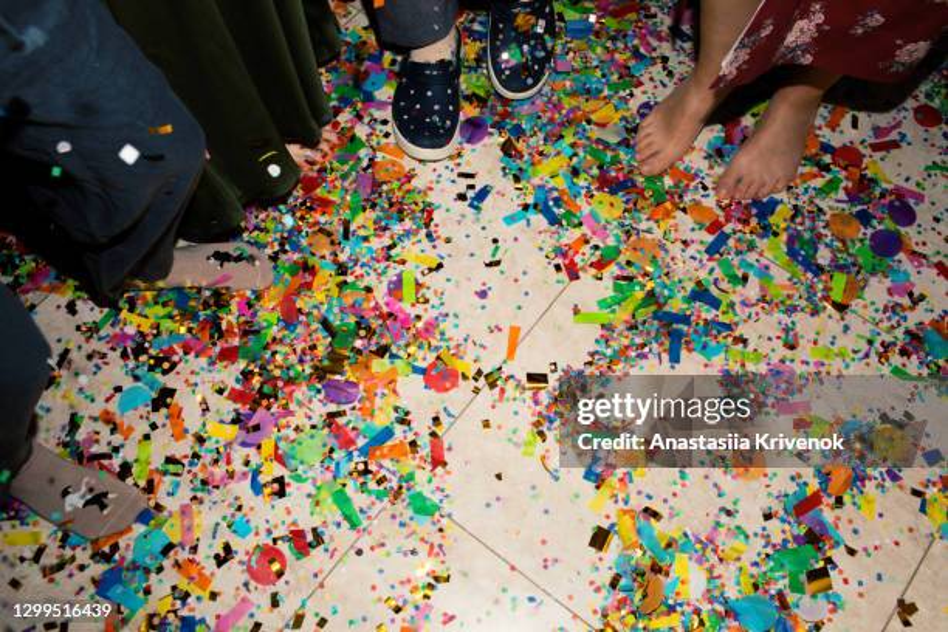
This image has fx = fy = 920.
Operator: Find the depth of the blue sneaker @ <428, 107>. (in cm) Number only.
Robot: 146.3
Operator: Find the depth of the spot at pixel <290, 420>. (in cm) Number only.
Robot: 132.6
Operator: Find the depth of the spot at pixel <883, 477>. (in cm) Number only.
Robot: 130.7
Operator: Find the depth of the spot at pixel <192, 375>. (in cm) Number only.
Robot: 135.1
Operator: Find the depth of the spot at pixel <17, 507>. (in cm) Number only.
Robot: 127.0
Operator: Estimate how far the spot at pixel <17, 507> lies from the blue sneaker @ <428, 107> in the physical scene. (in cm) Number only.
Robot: 83.8
